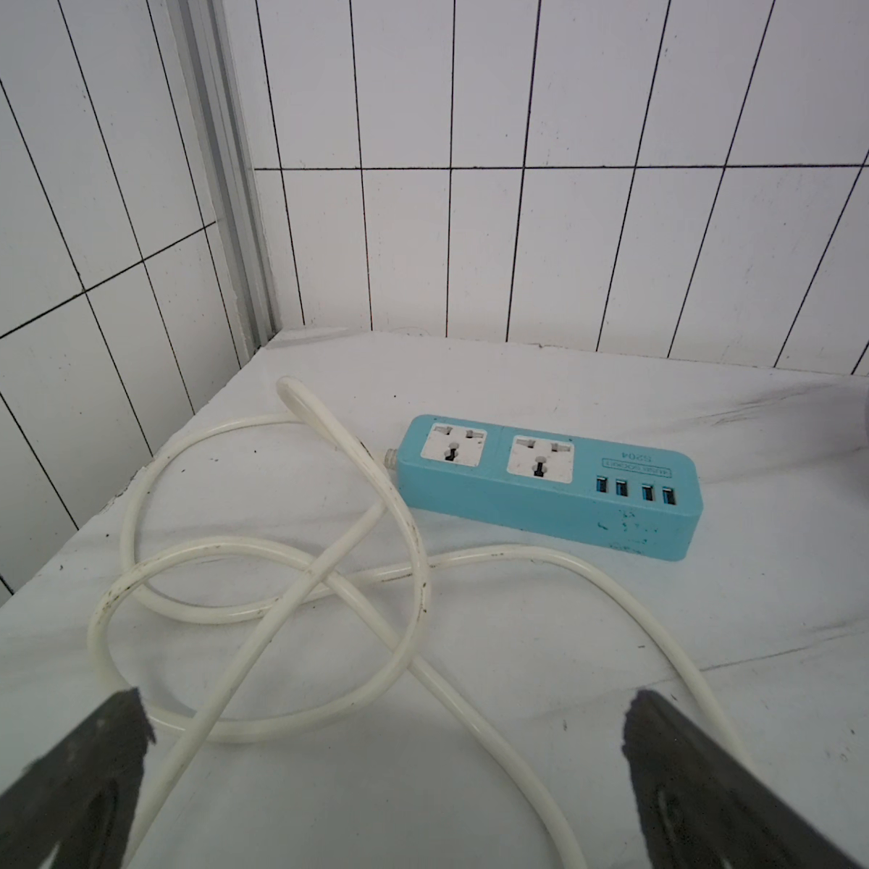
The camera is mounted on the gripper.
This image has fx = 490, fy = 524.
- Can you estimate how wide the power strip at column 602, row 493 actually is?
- 54 mm
